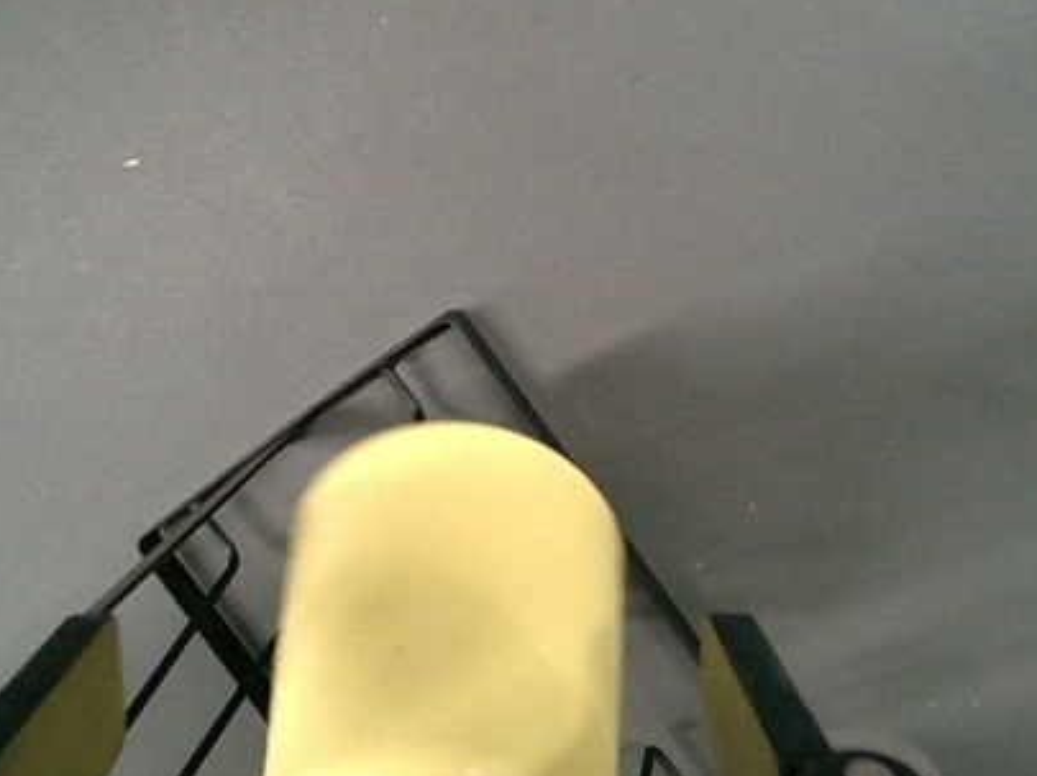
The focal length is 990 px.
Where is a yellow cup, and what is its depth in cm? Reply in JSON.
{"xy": [436, 679], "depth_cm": 16.4}
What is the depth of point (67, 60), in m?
0.305
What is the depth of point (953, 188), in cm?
26.5
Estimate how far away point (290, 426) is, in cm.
31.0
